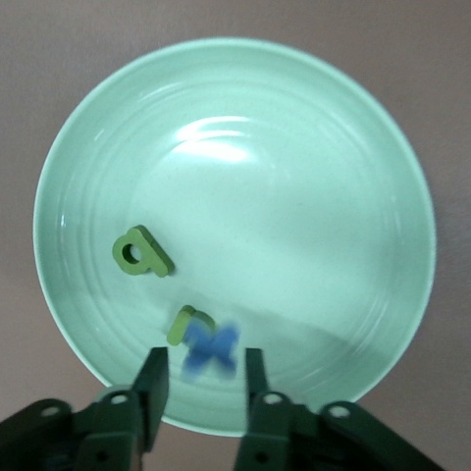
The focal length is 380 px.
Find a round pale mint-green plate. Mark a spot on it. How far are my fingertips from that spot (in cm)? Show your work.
Where the fingertips would meet: at (204, 383), depth ≈ 16.4 cm
Round pale mint-green plate: at (266, 171), depth ≈ 19.7 cm
Ahead = object depth - fingertip depth = 19.7 - 16.4 = 3.3 cm
Right of the fingertips ≈ 3.0 cm
Down from the fingertips ≈ -9.8 cm
Straight-line distance = √(ahead² + right² + down²) = √(3.3² + 3.0² + (-9.8)²) = 10.8 cm
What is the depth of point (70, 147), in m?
0.19
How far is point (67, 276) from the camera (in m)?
0.21
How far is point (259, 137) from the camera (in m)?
0.19
